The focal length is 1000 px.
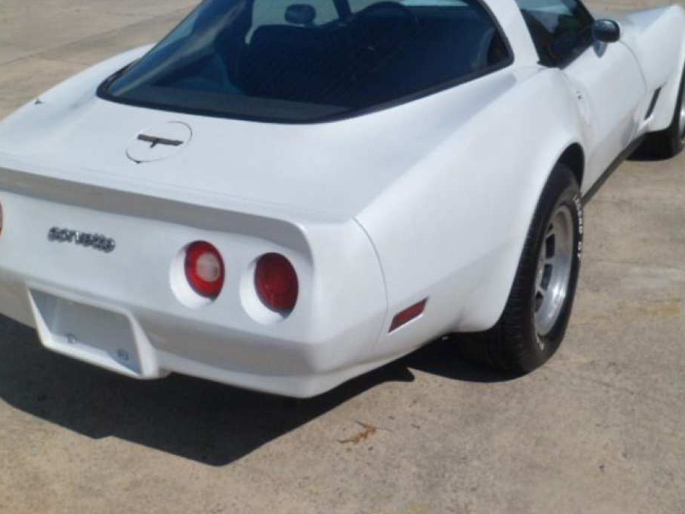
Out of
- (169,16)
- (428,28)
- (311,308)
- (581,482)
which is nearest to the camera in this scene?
(311,308)

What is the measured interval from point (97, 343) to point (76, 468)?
0.46m

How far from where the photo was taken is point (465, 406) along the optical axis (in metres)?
3.41

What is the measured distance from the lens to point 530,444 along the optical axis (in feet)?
10.4

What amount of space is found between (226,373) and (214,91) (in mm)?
1125

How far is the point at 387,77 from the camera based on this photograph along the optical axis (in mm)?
3333

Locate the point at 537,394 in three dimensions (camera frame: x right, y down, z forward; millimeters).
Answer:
(677, 476, 3466)

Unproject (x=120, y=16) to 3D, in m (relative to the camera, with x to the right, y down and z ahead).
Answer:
(-2.58, -2.79, 11.60)

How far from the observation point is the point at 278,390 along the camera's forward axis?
2.75 metres

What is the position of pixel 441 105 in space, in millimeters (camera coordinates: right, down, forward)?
(325, -497, 3248)

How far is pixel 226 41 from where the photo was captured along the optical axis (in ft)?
12.3

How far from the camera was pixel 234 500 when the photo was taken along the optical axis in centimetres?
299

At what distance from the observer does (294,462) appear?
10.4ft

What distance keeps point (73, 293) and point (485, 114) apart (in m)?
1.39

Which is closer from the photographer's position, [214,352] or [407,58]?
[214,352]

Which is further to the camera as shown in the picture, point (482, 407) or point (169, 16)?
point (169, 16)

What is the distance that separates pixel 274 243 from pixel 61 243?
735mm

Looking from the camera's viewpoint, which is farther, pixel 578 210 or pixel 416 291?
pixel 578 210

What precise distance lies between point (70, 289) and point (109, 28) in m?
8.51

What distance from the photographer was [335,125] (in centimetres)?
309

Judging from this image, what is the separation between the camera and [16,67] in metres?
8.93

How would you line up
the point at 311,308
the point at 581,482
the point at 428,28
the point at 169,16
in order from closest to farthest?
1. the point at 311,308
2. the point at 581,482
3. the point at 428,28
4. the point at 169,16

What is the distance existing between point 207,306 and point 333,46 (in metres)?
1.26
